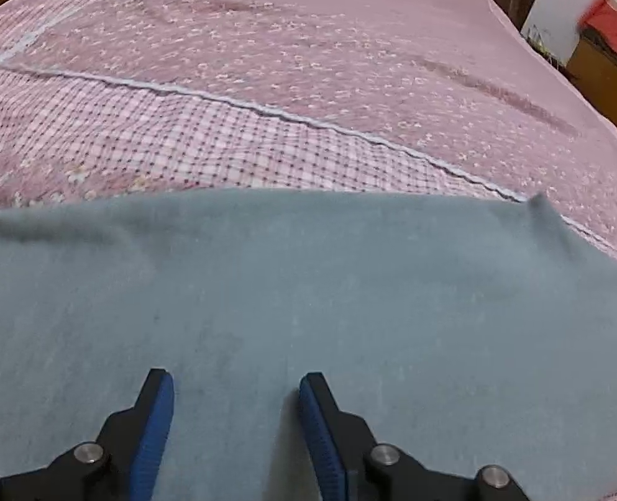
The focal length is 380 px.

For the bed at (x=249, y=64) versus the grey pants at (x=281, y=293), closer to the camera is the grey pants.
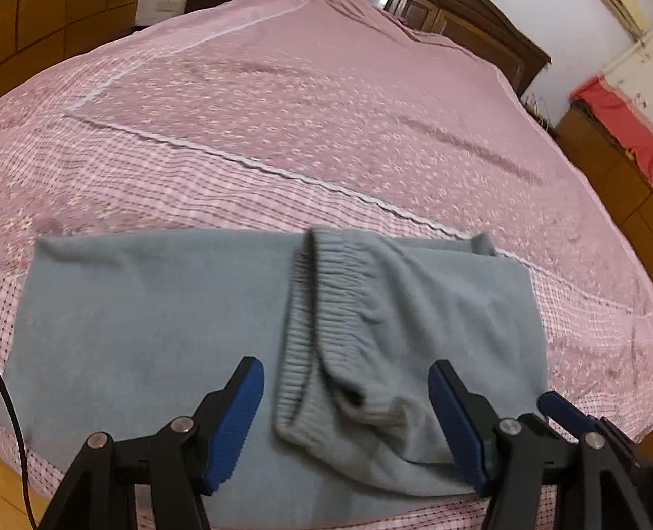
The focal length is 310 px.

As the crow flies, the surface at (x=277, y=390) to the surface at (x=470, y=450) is 4 inches.
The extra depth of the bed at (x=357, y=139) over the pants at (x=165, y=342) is 6 inches.
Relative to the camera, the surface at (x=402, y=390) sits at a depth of 6 inches.
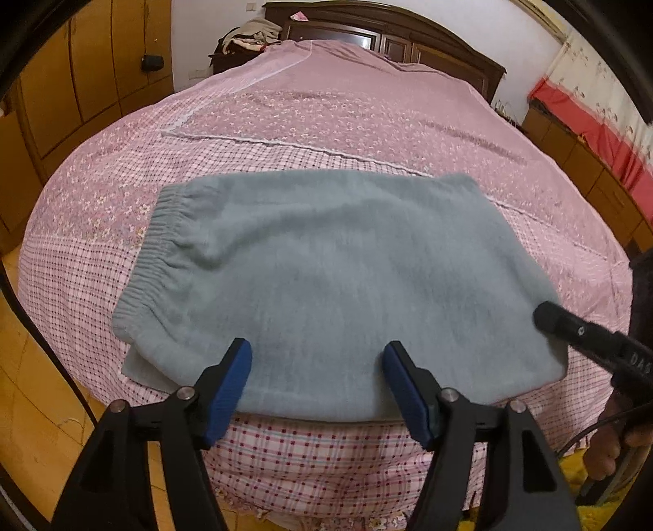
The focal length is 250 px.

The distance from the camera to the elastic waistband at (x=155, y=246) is 5 inches.
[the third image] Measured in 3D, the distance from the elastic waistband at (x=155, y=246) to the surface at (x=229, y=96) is 13 inches.
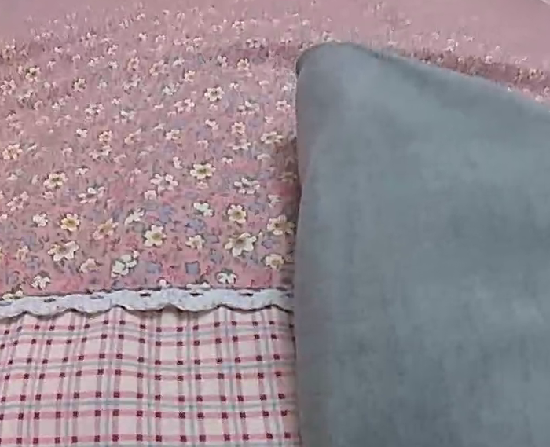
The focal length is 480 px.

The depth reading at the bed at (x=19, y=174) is 8 inches.
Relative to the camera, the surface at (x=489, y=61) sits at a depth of 14 inches.
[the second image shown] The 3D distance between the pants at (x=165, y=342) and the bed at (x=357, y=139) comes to 10 inches.
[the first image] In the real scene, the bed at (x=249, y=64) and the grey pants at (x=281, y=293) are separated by 8 inches, point to point.
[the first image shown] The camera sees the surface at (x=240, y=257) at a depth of 6 inches.
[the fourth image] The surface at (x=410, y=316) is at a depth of 5 inches.
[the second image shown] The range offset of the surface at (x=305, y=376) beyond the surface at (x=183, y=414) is 1 inch.
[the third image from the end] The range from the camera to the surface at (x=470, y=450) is 3 inches.
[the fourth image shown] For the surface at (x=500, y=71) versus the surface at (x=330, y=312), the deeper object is the surface at (x=500, y=71).
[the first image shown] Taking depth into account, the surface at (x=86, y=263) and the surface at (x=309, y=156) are 5 inches apart.
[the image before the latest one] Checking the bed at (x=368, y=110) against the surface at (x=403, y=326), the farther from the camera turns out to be the bed at (x=368, y=110).
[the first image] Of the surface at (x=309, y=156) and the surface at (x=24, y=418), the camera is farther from the surface at (x=309, y=156).
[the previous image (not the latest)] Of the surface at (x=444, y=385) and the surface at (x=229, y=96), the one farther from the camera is the surface at (x=229, y=96).
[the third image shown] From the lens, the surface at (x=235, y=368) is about 4 inches away.
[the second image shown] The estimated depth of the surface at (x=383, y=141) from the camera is 13 inches.
